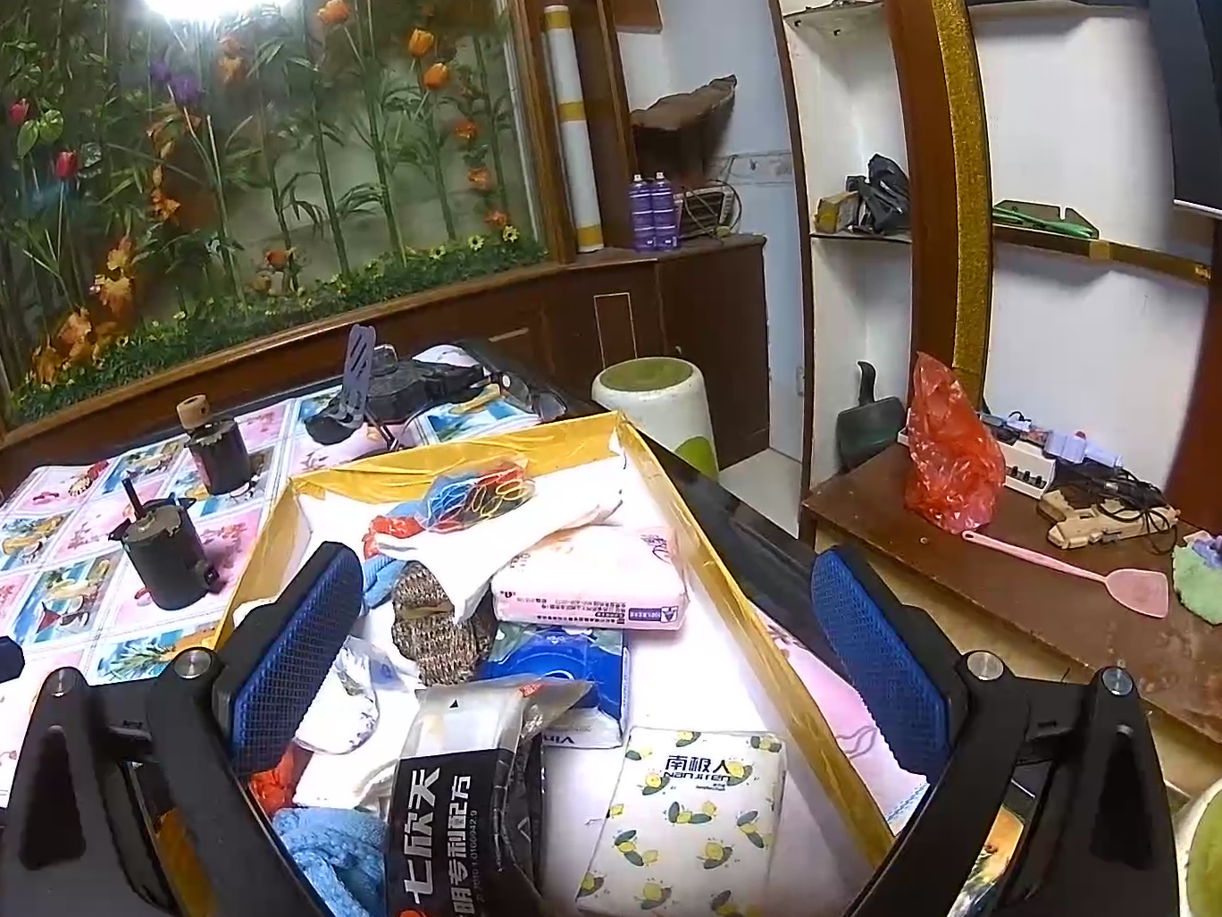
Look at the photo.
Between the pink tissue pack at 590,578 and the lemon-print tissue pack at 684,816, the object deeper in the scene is the pink tissue pack.
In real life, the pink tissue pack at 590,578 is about 7.2cm long.
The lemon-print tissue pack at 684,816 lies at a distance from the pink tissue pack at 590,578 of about 10.3cm.
